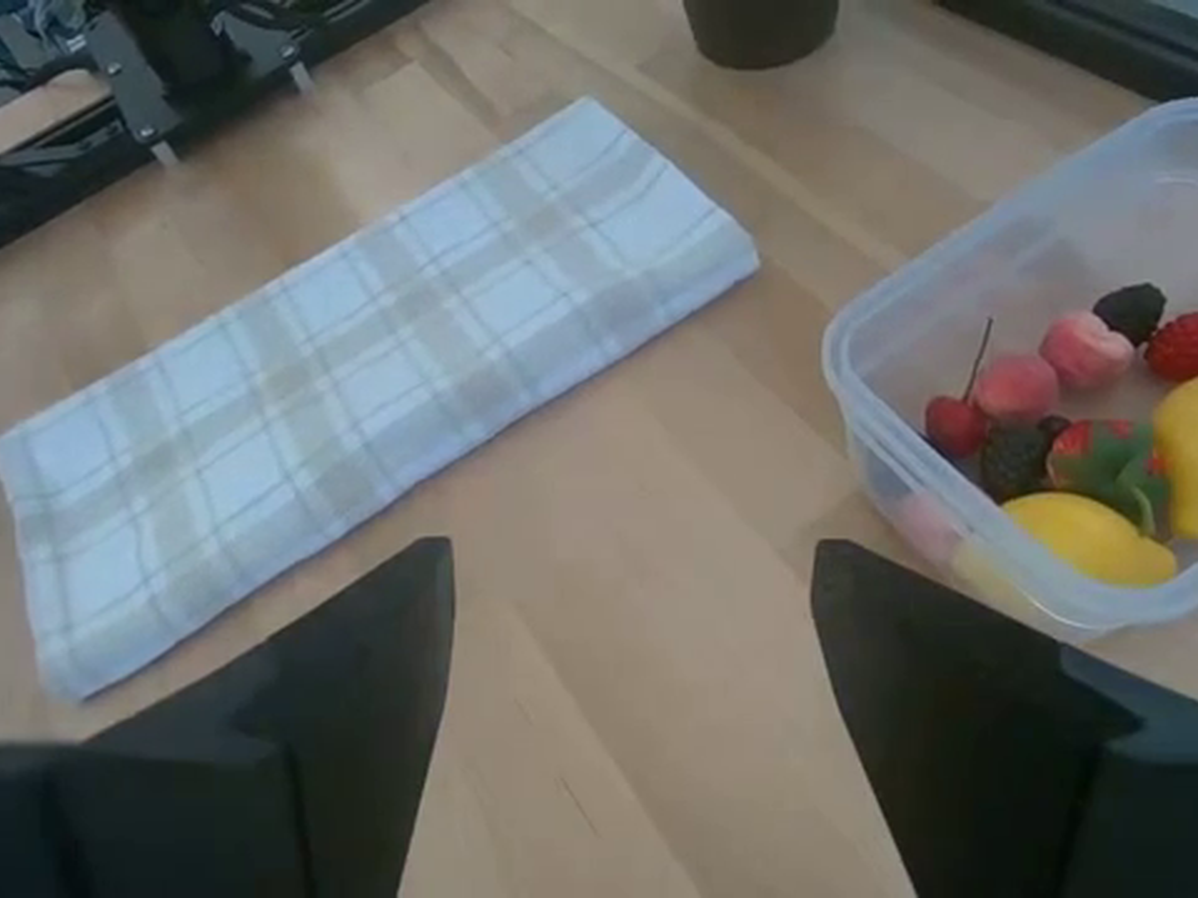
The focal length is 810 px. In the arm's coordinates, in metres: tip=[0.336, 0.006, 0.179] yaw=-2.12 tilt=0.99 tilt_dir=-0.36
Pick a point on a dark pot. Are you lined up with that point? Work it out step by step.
Dark pot: pixel (749, 38)
Spot straight below the gripper: (764, 827)
Gap right in the picture ≈ 0.045 m
Gap up in the picture ≈ 0.402 m
Picture right, in the arm's axes = (cos(yaw), sin(yaw)) = (cos(-2.12), sin(-2.12)) = (-0.522, -0.853)
Picture up, in the arm's axes = (-sin(yaw), cos(yaw)) = (0.853, -0.522)
Move = gap right * picture right + gap up * picture up = 0.045 * (-0.522, -0.853) + 0.402 * (0.853, -0.522) = (0.319, -0.248) m
Goal = tip + move = (0.336, 0.006) + (0.319, -0.248) = (0.655, -0.242) m
Distance to move = sqrt(0.319^2 + (-0.248)^2) = 0.404 m
Lined up (within 0.02 m)? 0.404 >= 0.02, so no
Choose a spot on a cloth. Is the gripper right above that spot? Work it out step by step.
Cloth: pixel (228, 452)
Spot straight below the gripper: (764, 827)
Gap right in the picture ≈ -0.223 m
Gap up in the picture ≈ 0.164 m
Picture right, in the arm's axes = (cos(yaw), sin(yaw)) = (cos(-2.12), sin(-2.12)) = (-0.522, -0.853)
Picture up, in the arm's axes = (-sin(yaw), cos(yaw)) = (0.853, -0.522)
Move = gap right * picture right + gap up * picture up = -0.223 * (-0.522, -0.853) + 0.164 * (0.853, -0.522) = (0.256, 0.105) m
Goal = tip + move = (0.336, 0.006) + (0.256, 0.105) = (0.592, 0.111) m
Distance to move = sqrt(0.256^2 + 0.105^2) = 0.277 m
Lined up (within 0.02 m)? 0.277 >= 0.02, so no
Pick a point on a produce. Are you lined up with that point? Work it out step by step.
Produce: pixel (1086, 350)
Spot straight below the gripper: (764, 827)
Gap right in the picture ≈ 0.141 m
Gap up in the picture ≈ 0.155 m
Picture right, in the arm's axes = (cos(yaw), sin(yaw)) = (cos(-2.12), sin(-2.12)) = (-0.522, -0.853)
Picture up, in the arm's axes = (-sin(yaw), cos(yaw)) = (0.853, -0.522)
Move = gap right * picture right + gap up * picture up = 0.141 * (-0.522, -0.853) + 0.155 * (0.853, -0.522) = (0.059, -0.201) m
Goal = tip + move = (0.336, 0.006) + (0.059, -0.201) = (0.395, -0.195) m
Distance to move = sqrt(0.059^2 + (-0.201)^2) = 0.209 m
Lined up (within 0.02 m)? 0.209 >= 0.02, so no
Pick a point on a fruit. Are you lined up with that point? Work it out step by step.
Fruit: pixel (1186, 345)
Spot straight below the gripper: (764, 827)
Gap right in the picture ≈ 0.173 m
Gap up in the picture ≈ 0.152 m
Picture right, in the arm's axes = (cos(yaw), sin(yaw)) = (cos(-2.12), sin(-2.12)) = (-0.522, -0.853)
Picture up, in the arm's axes = (-sin(yaw), cos(yaw)) = (0.853, -0.522)
Move = gap right * picture right + gap up * picture up = 0.173 * (-0.522, -0.853) + 0.152 * (0.853, -0.522) = (0.039, -0.227) m
Goal = tip + move = (0.336, 0.006) + (0.039, -0.227) = (0.375, -0.221) m
Distance to move = sqrt(0.039^2 + (-0.227)^2) = 0.230 m
Lined up (within 0.02 m)? 0.230 >= 0.02, so no
